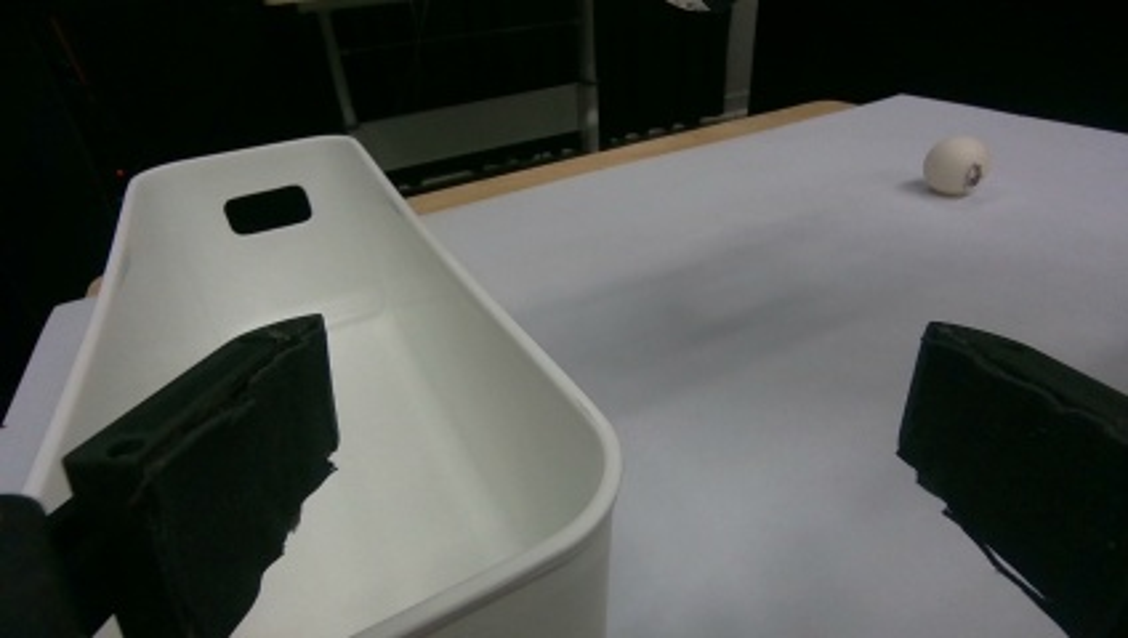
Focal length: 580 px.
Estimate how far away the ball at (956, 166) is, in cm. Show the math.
Actual size ≈ 3.8 cm
Endpoints: (956, 139), (956, 195)
Apparent size = 195 - 139 = 56 px
Depth = focal length * actual size / apparent size = 580 * 3.8 / 56 = 39.4 cm
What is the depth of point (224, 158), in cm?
28.0
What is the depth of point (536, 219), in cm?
42.6
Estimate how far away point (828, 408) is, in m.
0.245
